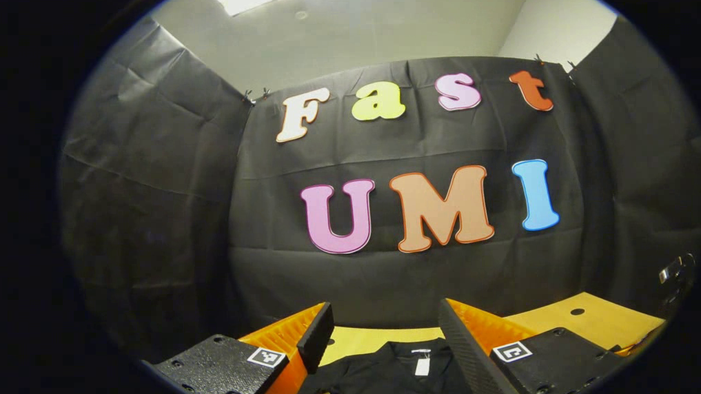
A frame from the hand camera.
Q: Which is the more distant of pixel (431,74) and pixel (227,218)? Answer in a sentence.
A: Between pixel (431,74) and pixel (227,218), the greater distance from the camera belongs to pixel (227,218).
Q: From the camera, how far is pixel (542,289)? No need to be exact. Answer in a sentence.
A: In camera coordinates, pixel (542,289) has a depth of 467 millimetres.
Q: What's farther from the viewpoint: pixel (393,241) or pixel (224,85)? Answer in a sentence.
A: When pixel (393,241) and pixel (224,85) are compared by camera distance, the farther is pixel (224,85).
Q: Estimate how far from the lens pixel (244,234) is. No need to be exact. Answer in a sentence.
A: The distance from the camera to pixel (244,234) is 901 millimetres.
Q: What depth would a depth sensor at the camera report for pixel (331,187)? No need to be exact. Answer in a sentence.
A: Pixel (331,187) lies at roughly 806 millimetres from the camera.
